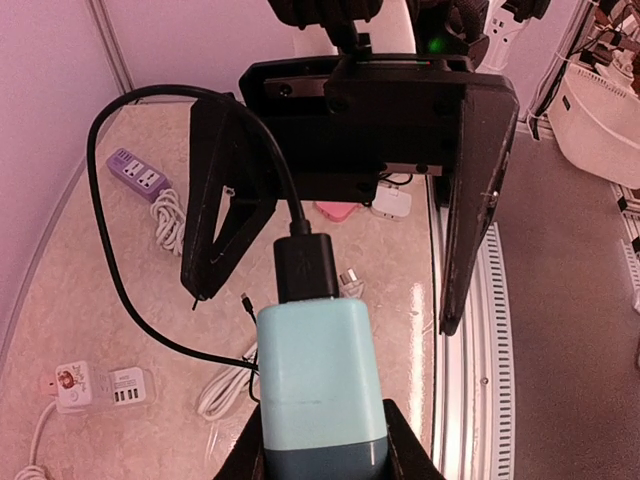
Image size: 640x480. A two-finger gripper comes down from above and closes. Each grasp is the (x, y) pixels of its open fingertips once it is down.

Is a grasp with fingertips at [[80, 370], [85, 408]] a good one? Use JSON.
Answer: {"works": false, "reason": "too_narrow"}

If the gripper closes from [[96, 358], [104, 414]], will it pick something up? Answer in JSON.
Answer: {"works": true}

